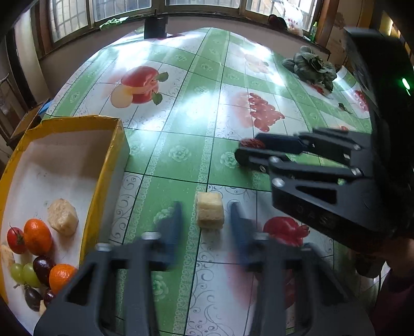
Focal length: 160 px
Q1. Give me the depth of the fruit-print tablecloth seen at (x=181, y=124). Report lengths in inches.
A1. Its depth is about 7.2 in.

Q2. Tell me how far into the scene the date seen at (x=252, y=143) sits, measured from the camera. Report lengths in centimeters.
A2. Roughly 15.5 cm from the viewpoint.

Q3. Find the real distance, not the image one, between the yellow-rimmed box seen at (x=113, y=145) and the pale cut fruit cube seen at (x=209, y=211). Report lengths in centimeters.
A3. Roughly 8.8 cm.

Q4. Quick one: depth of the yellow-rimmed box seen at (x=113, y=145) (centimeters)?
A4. About 10.8 cm.

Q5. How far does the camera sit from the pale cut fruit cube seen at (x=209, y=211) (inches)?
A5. Maybe 4.2 in.

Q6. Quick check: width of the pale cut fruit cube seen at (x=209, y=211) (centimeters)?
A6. Somewhere near 1.9 cm.

